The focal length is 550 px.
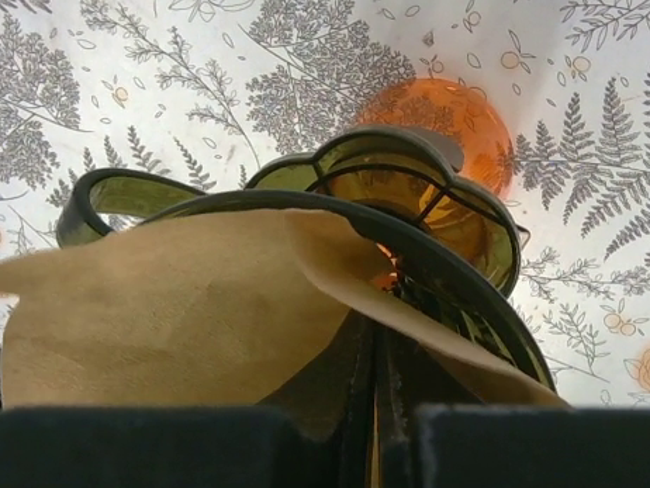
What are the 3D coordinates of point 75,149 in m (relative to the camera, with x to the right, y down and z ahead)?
(-0.154, -0.059, 0.357)

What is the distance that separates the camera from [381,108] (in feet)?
0.952

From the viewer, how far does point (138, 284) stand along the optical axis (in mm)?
118

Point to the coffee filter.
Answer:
[176,307]

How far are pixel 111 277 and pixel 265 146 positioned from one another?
0.211 m

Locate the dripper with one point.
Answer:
(403,180)

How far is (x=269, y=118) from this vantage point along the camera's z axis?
31.1cm

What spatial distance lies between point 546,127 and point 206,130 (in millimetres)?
189

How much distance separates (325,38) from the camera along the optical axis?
284 mm

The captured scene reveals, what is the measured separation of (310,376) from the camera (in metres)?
0.092

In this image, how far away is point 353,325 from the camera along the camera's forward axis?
4.64 inches

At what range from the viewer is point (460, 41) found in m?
0.265

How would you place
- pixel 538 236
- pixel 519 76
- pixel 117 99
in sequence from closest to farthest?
1. pixel 519 76
2. pixel 538 236
3. pixel 117 99

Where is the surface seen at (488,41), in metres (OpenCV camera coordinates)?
(0.080, -0.099, 0.261)

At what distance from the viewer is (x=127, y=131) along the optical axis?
34.1cm

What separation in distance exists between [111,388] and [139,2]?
249mm

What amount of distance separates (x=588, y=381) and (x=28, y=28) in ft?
1.279

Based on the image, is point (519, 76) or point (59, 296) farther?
point (519, 76)

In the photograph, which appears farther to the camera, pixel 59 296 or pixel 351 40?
pixel 351 40
